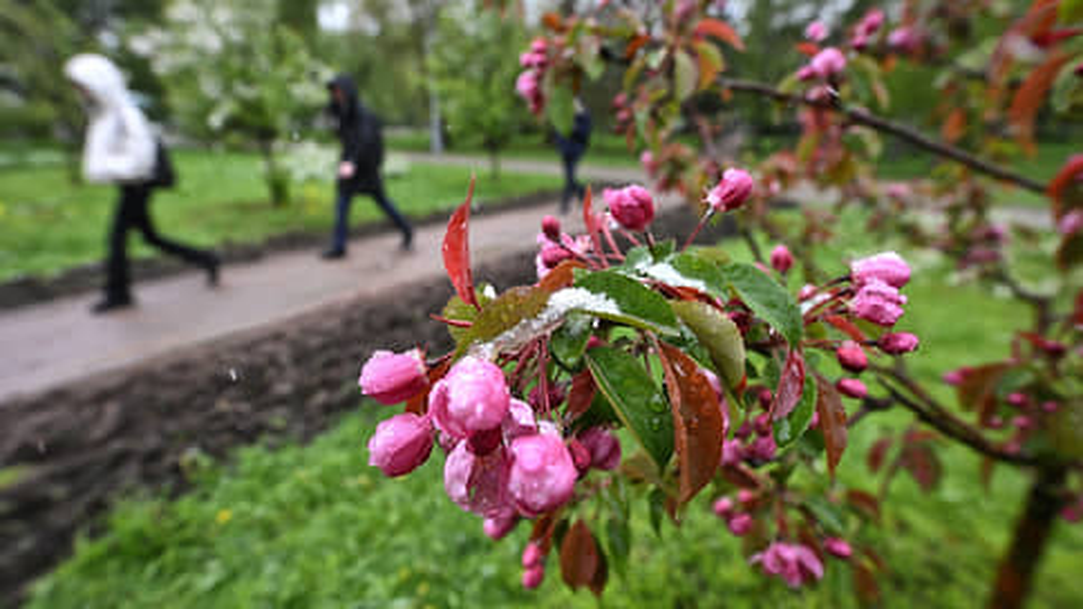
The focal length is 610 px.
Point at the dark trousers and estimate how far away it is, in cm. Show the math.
Location: (139, 220)
Edges: (128, 296), (139, 184)
Size in pixels = √((139 − 128)² + (296 − 184)²) = 113 px
True size ≈ 77.8 cm
Depth = focal length × true size / size in pixels = 610 × 77.8 / 113 = 420.0 cm
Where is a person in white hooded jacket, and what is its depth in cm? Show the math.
Location: (124, 169)
Edges: (95, 54), (133, 303)
Size in pixels = √((133 − 95)² + (303 − 54)²) = 252 px
True size ≈ 165.4 cm
Depth = focal length × true size / size in pixels = 610 × 165.4 / 252 = 400.4 cm
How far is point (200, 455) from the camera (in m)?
2.88
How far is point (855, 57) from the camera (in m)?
1.70
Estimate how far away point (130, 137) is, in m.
4.04
